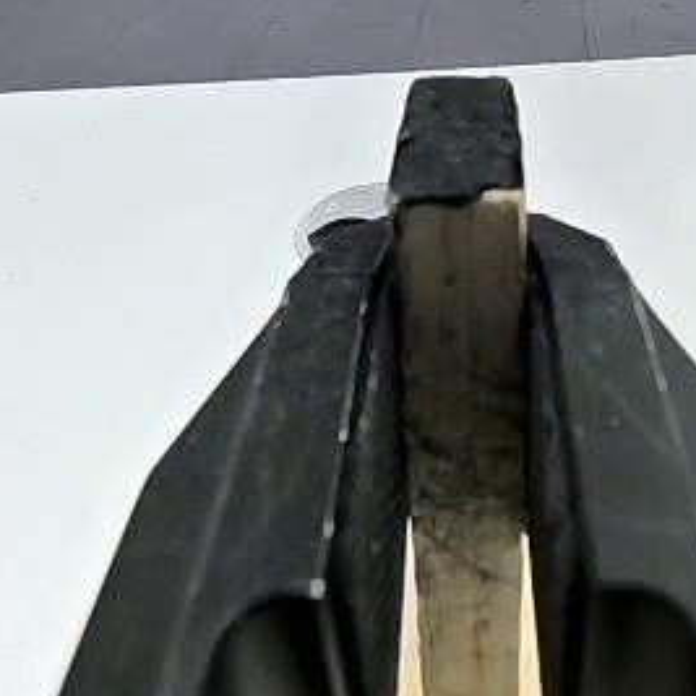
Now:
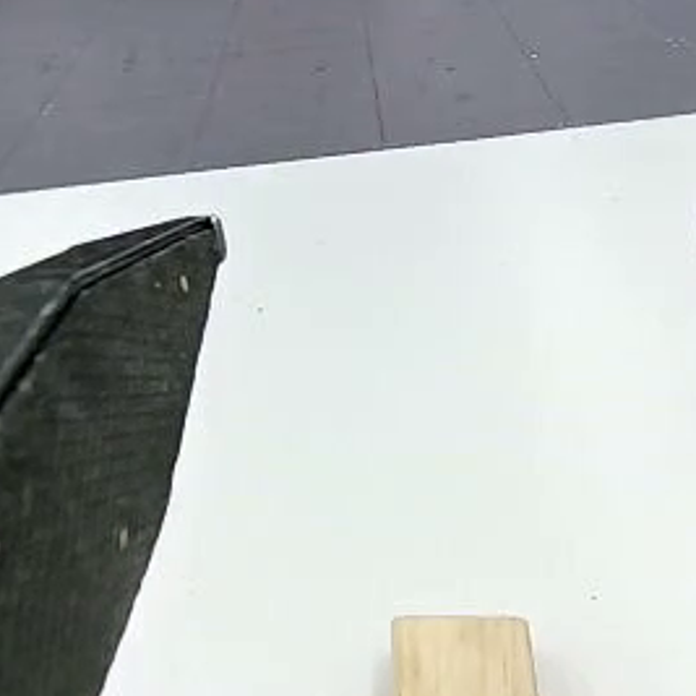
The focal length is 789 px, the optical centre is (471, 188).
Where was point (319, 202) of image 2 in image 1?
[601, 98]
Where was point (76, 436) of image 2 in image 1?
on the gripper
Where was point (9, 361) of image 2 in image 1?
on the gripper
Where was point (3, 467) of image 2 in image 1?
on the gripper
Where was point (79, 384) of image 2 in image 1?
on the gripper
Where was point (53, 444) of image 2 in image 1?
on the gripper
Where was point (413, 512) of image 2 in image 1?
out of view
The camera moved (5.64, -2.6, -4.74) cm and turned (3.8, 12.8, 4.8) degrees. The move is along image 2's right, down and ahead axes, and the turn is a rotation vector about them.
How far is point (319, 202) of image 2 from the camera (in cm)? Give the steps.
Match in image 1: (601, 98)
Lens distortion: small
Without the rotation = (601, 98) rotated by (-3.8, -12.8, -4.8) degrees = (418, 148)
Shift in x = 418 - 319 = 99 px
Pixels from centre = 418 - 471 = -53 px
Depth = (focal length * move right - pixels from centre * move ahead) / shift = (789 * 5.64 - (-53) * (-4.74)) / 99 = (4449.96 - 251.22) / 99 = 4198.74 / 99 = 42.4 cm
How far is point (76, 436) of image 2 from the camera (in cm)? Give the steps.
Match in image 1: it moves with the camera, so can't triangulate
Depth by eye ≈ 6.8 cm
